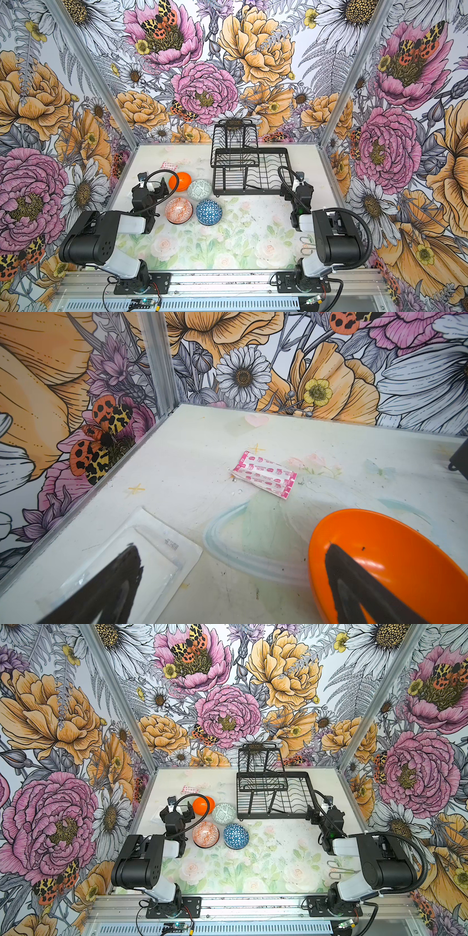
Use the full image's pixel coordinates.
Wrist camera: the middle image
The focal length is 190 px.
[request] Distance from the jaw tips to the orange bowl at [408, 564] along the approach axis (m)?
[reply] 0.045m or so.
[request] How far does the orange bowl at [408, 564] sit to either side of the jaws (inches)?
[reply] Roughly 6.2in right.
